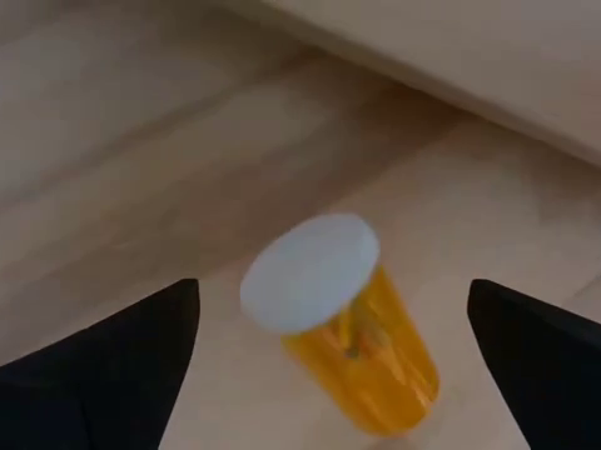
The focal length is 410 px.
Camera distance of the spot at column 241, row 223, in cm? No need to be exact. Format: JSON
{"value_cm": 14}
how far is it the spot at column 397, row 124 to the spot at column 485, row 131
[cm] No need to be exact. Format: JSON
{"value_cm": 4}
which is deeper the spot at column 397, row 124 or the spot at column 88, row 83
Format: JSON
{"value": "spot at column 397, row 124"}
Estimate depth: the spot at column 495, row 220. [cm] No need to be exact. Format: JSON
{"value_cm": 18}
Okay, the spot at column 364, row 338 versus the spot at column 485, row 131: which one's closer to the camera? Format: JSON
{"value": "spot at column 364, row 338"}
